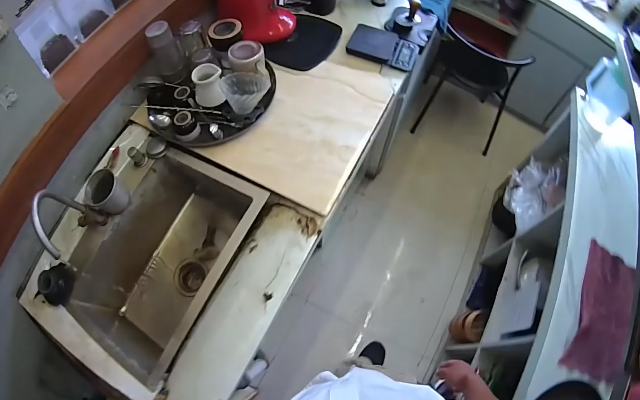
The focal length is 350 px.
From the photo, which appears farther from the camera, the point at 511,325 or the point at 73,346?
the point at 511,325

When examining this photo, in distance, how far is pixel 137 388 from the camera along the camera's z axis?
0.54 metres

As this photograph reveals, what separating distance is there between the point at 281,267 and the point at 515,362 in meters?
0.89

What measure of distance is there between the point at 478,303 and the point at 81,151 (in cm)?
149.8

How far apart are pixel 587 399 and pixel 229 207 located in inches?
43.33

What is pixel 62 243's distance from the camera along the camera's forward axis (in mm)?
705

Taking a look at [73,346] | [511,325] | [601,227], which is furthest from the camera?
[511,325]

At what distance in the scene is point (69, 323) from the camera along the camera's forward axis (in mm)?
607

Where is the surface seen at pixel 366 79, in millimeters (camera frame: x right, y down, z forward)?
(124, -319, 876)

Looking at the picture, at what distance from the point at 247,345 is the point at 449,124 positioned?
5.661 ft

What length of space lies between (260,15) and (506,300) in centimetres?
122.3

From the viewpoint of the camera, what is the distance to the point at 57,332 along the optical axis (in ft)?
1.89

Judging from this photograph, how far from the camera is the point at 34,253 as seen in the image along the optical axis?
62.2cm

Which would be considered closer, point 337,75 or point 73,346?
point 73,346

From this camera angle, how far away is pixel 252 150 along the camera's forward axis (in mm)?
777

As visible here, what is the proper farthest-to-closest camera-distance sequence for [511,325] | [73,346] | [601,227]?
[511,325]
[601,227]
[73,346]

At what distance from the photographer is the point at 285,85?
0.84 m

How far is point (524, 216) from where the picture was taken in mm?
1186

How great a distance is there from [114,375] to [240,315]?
308 millimetres

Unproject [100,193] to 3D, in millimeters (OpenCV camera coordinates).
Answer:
(-494, -17, 668)

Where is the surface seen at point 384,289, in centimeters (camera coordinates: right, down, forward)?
(29.7, 40.5, 152.8)

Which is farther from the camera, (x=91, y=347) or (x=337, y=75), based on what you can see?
(x=337, y=75)

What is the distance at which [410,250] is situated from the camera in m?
1.59
